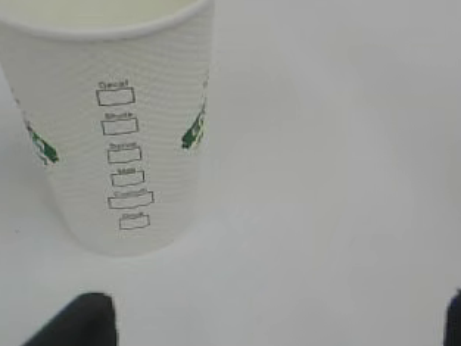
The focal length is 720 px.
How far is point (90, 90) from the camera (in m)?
0.237
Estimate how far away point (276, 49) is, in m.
0.437
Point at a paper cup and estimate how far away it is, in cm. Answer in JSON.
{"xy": [97, 83], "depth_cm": 23.5}
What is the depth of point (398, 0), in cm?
48.5
